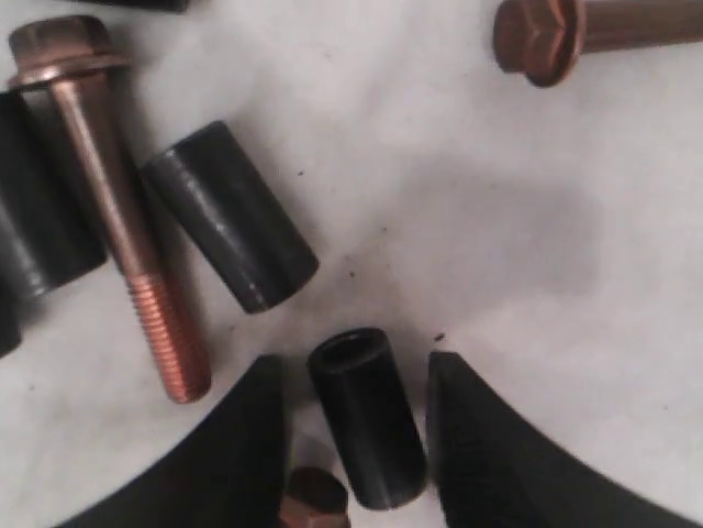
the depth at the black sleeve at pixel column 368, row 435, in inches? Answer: 4.4 inches.
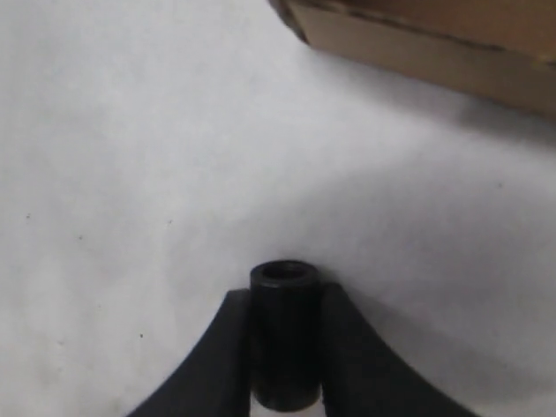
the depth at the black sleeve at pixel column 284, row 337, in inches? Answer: 4.0 inches.
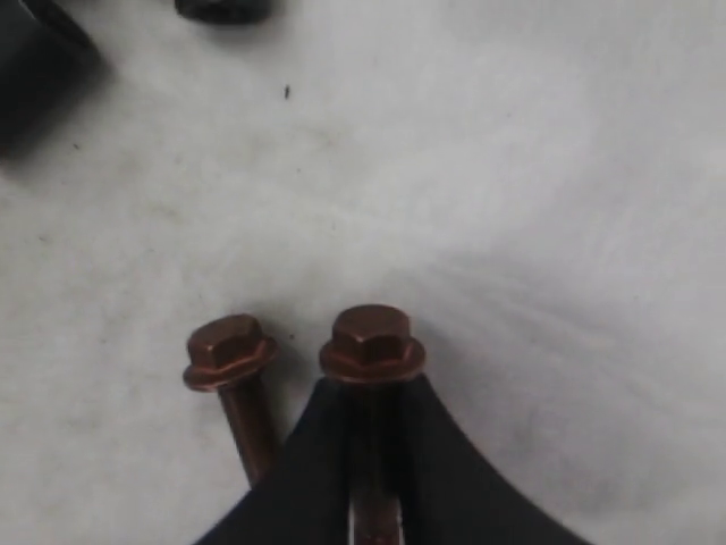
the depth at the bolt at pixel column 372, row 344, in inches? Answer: 3.8 inches.
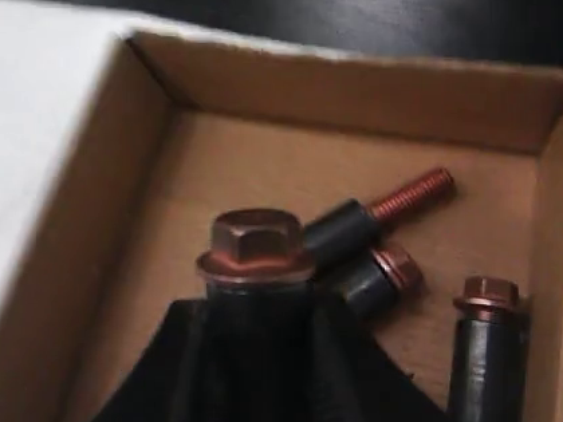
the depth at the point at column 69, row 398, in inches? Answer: 8.2 inches.
